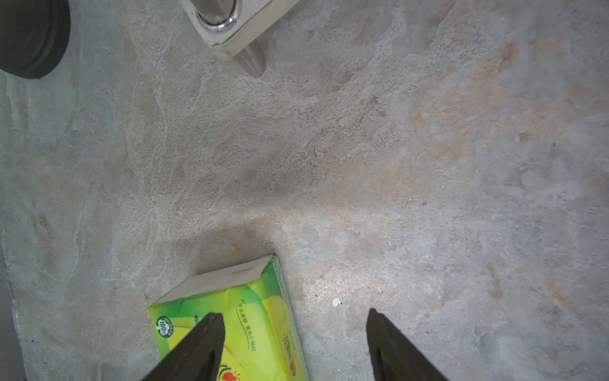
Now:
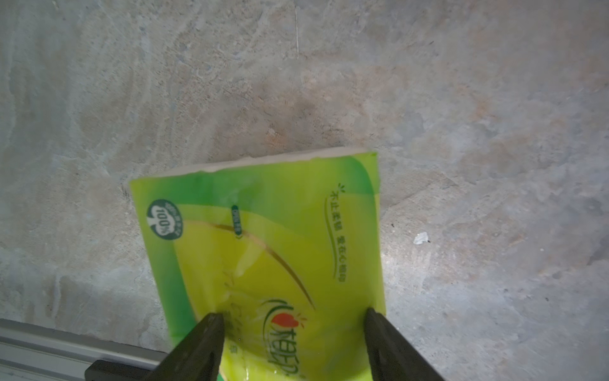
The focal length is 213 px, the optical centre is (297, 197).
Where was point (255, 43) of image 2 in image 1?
[217, 202]
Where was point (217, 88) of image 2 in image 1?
[198, 228]
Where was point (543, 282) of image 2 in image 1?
[419, 321]
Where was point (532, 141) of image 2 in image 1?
[380, 235]
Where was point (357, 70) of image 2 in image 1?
[275, 209]
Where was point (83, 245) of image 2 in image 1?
[118, 337]
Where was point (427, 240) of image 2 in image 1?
[340, 303]
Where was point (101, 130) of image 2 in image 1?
[131, 259]
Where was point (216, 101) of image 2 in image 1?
[198, 235]
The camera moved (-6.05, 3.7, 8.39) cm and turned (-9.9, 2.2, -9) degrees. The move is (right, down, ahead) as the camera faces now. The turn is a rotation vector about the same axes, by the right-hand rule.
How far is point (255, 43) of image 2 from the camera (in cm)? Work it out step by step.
Same point in image 1: (217, 202)
Lens distortion: small, but non-square pixels can throw off triangulation
Depth by eye ~ 12.0 cm
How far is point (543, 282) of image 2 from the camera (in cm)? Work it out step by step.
Same point in image 1: (419, 321)
Lens distortion: small, but non-square pixels can throw off triangulation
Depth by eye ~ 12.8 cm
